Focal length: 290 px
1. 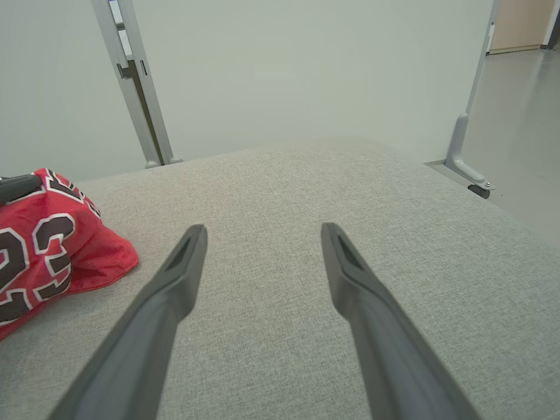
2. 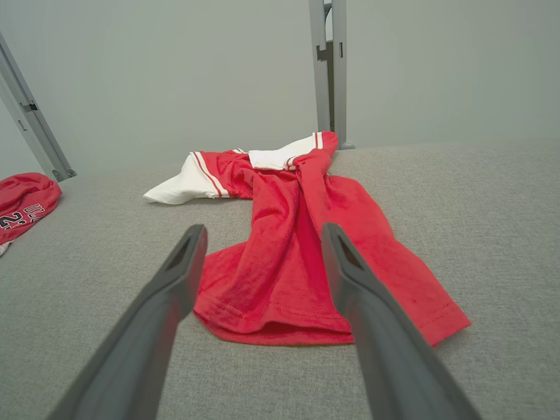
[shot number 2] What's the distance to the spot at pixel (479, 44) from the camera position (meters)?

Roughly 0.677 m.

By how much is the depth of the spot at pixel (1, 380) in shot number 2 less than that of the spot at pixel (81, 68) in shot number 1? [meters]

0.421 m.

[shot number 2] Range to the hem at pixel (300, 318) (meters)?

Roughly 0.219 m.

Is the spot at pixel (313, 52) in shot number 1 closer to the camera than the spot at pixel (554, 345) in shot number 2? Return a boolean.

False

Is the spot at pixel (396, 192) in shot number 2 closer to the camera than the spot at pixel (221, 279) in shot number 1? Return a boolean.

False

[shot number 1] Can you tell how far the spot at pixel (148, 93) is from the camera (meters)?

Roughly 0.716 m.

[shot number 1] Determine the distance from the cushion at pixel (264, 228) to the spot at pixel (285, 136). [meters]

Roughly 0.634 m.

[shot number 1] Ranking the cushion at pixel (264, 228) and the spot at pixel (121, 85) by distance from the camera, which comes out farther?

The spot at pixel (121, 85).

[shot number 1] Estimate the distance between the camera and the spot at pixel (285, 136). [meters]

Roughly 0.887 m.

